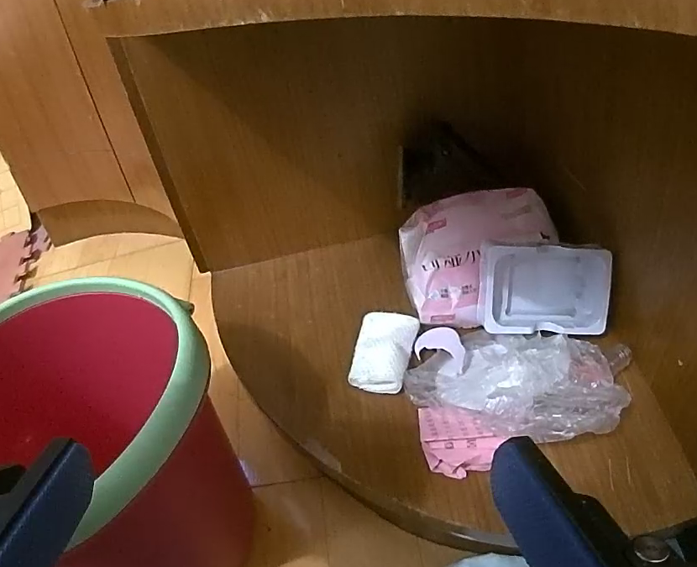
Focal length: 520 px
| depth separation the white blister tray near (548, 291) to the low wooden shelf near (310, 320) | 0.090 meters |
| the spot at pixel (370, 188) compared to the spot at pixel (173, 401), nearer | the spot at pixel (173, 401) |
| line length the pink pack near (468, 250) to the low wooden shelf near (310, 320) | 0.165 meters |
